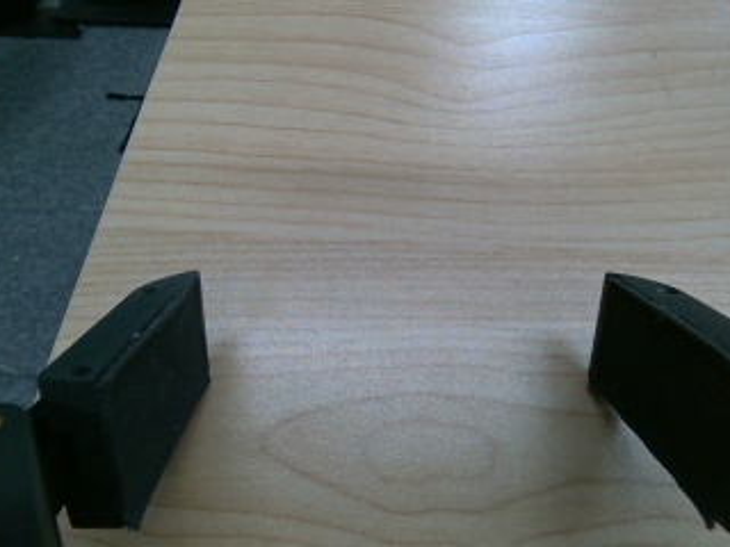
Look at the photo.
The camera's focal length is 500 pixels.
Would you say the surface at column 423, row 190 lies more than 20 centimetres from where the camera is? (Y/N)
N
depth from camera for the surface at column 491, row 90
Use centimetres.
Around 14.2 centimetres.
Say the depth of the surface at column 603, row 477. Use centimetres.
Looks like 9.3 centimetres.
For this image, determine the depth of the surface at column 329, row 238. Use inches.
Somewhere near 4.6 inches.
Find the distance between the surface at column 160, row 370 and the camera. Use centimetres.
The surface at column 160, row 370 sits about 7.2 centimetres away.
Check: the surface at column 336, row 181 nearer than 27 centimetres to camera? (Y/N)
Y
